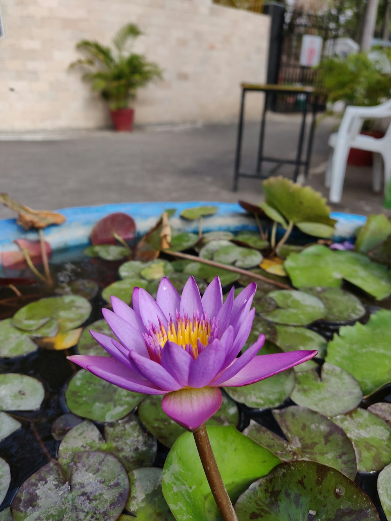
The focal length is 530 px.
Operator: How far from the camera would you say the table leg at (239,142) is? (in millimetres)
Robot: The table leg at (239,142) sits about 3849 millimetres away.
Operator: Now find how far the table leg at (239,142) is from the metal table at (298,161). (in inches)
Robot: About 17.9 inches apart.
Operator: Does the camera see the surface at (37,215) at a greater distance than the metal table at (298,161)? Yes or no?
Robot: no
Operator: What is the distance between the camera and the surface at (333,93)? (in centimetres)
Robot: I'd estimate 437.1 centimetres.
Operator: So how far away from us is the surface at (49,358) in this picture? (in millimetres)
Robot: It's 1897 millimetres away.
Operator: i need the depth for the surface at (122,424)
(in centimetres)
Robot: About 173.4 centimetres.
